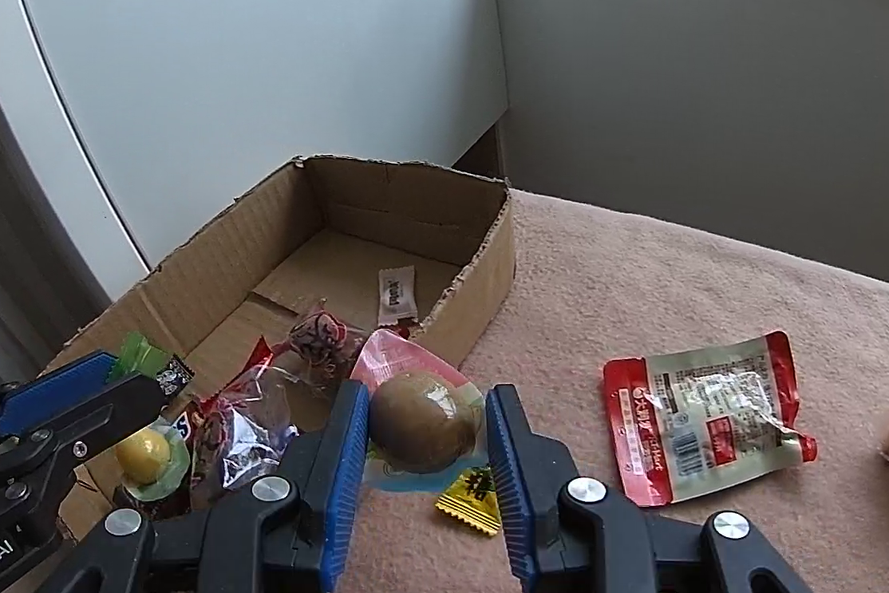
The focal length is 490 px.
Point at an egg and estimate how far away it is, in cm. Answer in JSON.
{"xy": [420, 424], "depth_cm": 11.2}
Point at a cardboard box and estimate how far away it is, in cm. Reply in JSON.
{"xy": [310, 237], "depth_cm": 35.2}
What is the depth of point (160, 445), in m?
0.191
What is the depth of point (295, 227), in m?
0.340
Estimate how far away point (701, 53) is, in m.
0.548
